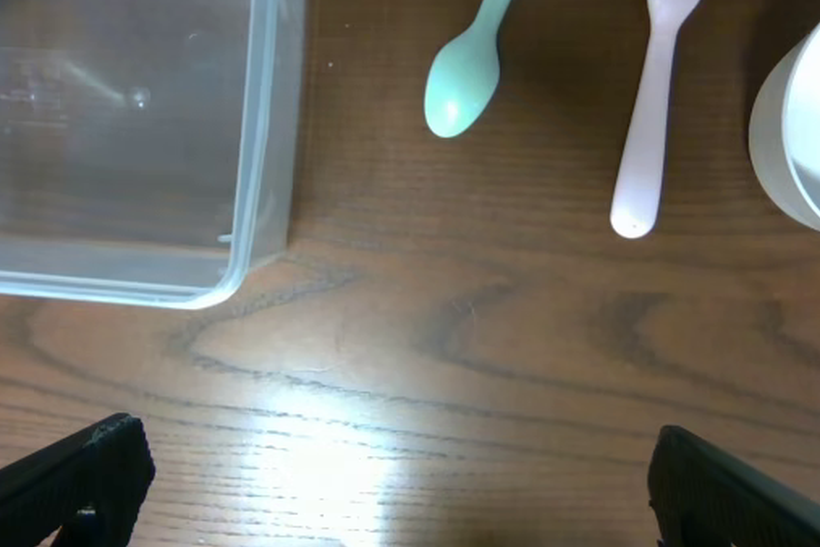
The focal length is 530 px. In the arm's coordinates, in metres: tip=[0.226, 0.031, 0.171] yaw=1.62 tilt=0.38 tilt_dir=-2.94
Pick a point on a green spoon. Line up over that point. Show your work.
Green spoon: pixel (466, 65)
Going straight down, the gripper lands at: (414, 319)
Offset right in the picture ≈ 0.024 m
Offset up in the picture ≈ 0.126 m
Picture right, in the arm's axes = (cos(yaw), sin(yaw)) = (cos(1.62), sin(1.62)) = (-0.049, 0.999)
Picture up, in the arm's axes = (-sin(yaw), cos(yaw)) = (-0.999, -0.049)
Move = offset right × picture right + offset up × picture up = 0.024 × (-0.049, 0.999) + 0.126 × (-0.999, -0.049) = (-0.127, 0.018) m
New position = tip + move = (0.226, 0.031) + (-0.127, 0.018) = (0.099, 0.049) m
Distance to move = √((-0.127)² + 0.018²) = 0.128 m
Lined up to begin with (within 0.02 m)? 0.128 ≥ 0.02, so no
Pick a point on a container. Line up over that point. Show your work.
Container: pixel (89, 106)
Going straight down, the gripper lands at: (414, 319)
Offset right in the picture ≈ -0.176 m
Offset up in the picture ≈ 0.113 m
Picture right, in the arm's axes = (cos(yaw), sin(yaw)) = (cos(1.62), sin(1.62)) = (-0.049, 0.999)
Picture up, in the arm's axes = (-sin(yaw), cos(yaw)) = (-0.999, -0.049)
Move = offset right × picture right + offset up × picture up = -0.176 × (-0.049, 0.999) + 0.113 × (-0.999, -0.049) = (-0.104, -0.181) m
New position = tip + move = (0.226, 0.031) + (-0.104, -0.181) = (0.122, -0.150) m
Distance to move = √((-0.104)² + (-0.181)²) = 0.209 m
Lined up to begin with (within 0.02 m)? 0.209 ≥ 0.02, so no
